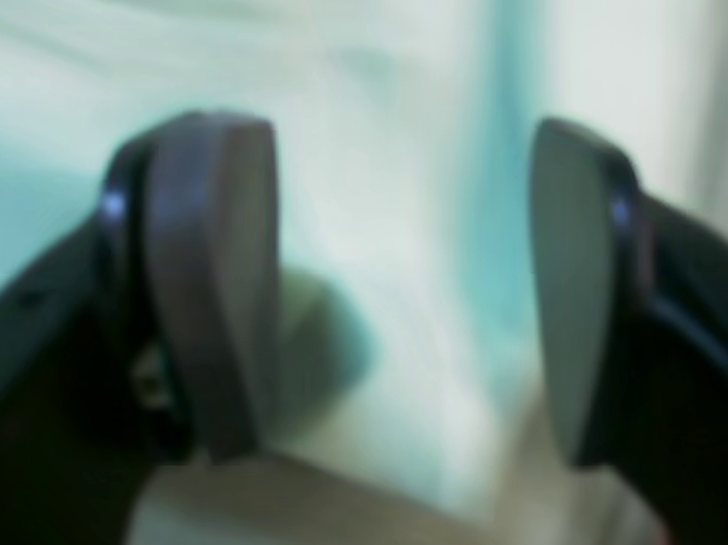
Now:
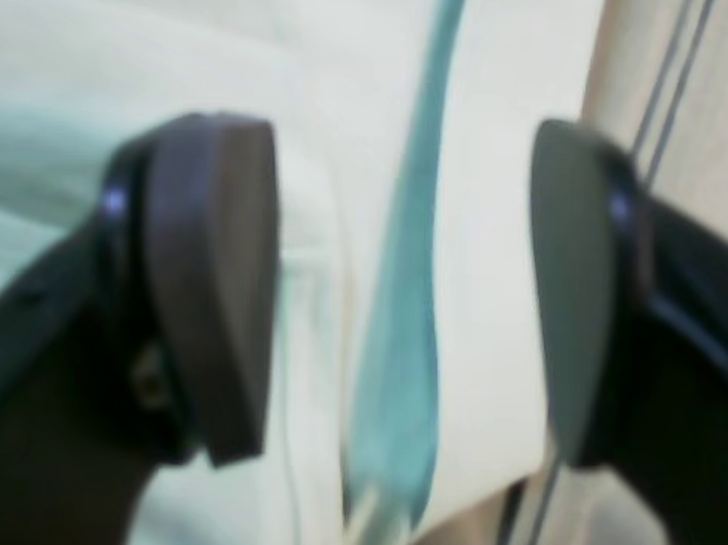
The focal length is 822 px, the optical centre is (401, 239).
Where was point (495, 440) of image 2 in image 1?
hidden
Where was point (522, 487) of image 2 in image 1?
hidden
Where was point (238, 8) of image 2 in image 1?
out of view
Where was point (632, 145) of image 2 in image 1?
out of view
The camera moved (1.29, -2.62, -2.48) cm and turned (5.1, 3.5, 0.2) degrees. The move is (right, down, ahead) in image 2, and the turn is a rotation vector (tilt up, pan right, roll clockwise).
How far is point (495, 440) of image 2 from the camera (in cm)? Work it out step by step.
In image 1: hidden, so can't triangulate
Depth by eye ≈ 19.9 cm
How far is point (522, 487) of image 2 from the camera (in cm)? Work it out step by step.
In image 1: hidden, so can't triangulate
Depth by eye ≈ 20.4 cm
